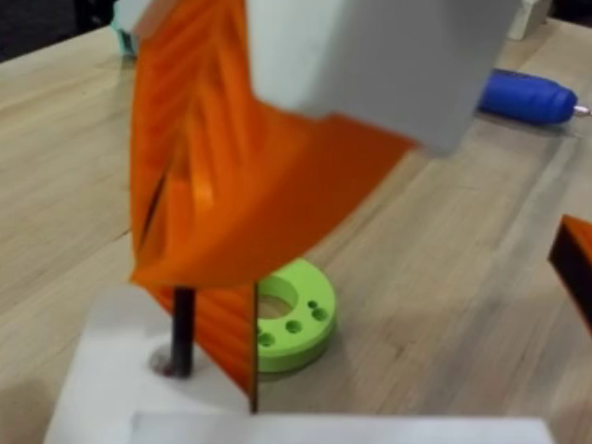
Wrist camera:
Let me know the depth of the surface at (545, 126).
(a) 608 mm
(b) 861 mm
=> (a) 608 mm
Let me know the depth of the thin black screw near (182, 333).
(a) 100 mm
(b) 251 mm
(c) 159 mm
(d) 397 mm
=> (a) 100 mm
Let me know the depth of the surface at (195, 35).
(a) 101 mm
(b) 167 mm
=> (a) 101 mm
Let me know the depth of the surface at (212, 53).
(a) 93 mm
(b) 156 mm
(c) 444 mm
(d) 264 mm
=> (a) 93 mm
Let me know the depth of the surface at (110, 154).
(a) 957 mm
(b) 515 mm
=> (b) 515 mm
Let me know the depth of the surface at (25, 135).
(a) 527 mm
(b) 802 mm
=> (a) 527 mm
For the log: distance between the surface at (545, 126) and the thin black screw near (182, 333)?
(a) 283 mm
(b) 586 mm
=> (b) 586 mm
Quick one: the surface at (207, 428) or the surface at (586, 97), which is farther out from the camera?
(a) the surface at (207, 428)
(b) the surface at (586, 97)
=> (b) the surface at (586, 97)
